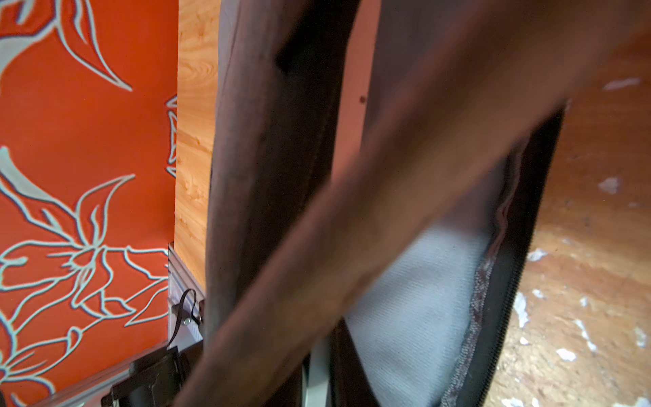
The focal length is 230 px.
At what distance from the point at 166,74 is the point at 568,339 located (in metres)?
0.670

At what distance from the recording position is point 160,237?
1.857 ft

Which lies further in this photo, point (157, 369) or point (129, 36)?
point (129, 36)

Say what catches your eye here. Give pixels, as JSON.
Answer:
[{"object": "strap", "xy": [388, 197]}]

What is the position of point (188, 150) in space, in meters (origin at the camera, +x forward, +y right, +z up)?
(0.459, -0.264, 0.091)

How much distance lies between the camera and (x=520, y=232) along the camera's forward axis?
133mm

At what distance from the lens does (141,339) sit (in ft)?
2.002

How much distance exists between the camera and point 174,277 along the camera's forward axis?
570mm

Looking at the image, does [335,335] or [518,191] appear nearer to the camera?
[335,335]

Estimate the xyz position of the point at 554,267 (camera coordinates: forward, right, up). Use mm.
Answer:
(123, 127, -34)

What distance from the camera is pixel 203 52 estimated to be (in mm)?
385

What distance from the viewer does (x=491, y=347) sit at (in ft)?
0.471

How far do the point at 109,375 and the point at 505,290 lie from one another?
85.0 cm

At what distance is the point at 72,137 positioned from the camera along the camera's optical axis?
1.381ft

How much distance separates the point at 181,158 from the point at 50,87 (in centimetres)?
21.6

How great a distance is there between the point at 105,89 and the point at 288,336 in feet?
1.927

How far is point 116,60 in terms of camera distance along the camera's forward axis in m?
0.435

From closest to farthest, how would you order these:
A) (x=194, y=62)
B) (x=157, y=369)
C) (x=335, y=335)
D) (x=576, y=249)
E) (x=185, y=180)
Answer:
(x=335, y=335)
(x=576, y=249)
(x=157, y=369)
(x=194, y=62)
(x=185, y=180)
